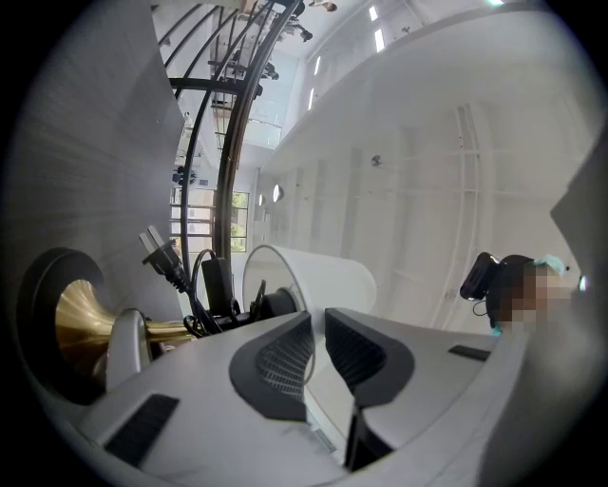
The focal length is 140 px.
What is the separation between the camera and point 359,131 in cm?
284.7

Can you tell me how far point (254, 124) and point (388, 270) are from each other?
257.68 inches

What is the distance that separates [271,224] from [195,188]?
3922 millimetres

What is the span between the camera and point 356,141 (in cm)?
314.6

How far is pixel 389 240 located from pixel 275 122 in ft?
19.761

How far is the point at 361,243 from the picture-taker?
3.356 metres

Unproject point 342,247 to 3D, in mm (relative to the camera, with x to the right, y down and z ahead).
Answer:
(889, 169, 3811)

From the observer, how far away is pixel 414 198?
2.166 meters

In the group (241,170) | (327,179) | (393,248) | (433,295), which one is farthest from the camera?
(241,170)

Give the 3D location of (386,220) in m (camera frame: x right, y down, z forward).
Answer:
(1.556, -0.435, 2.700)

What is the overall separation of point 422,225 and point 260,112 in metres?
6.493

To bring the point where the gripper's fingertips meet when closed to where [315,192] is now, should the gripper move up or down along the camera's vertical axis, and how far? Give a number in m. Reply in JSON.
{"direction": "up", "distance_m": 1.701}

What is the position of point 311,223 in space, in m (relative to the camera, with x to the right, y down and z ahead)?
(0.055, -0.654, 5.011)

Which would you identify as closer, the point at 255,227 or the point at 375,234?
the point at 375,234

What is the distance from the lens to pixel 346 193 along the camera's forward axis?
3.684 m

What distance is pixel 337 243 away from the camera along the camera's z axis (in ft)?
13.325

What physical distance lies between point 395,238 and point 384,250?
1.200ft

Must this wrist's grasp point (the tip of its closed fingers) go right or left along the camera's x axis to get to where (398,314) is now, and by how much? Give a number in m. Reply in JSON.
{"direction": "right", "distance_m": 1.739}

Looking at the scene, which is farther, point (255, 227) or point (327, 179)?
point (255, 227)

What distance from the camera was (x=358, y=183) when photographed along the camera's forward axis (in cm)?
328.1

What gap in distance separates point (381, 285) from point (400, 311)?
0.645 meters

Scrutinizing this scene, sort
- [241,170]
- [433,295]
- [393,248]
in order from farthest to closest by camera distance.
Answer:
1. [241,170]
2. [393,248]
3. [433,295]

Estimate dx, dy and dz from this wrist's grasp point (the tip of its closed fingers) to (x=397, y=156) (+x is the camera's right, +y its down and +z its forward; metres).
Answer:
(1.729, -1.737, 2.218)

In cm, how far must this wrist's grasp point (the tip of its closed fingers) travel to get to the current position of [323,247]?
456.0

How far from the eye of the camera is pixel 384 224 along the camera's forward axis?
2.746 metres

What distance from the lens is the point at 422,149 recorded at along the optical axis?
6.230 ft
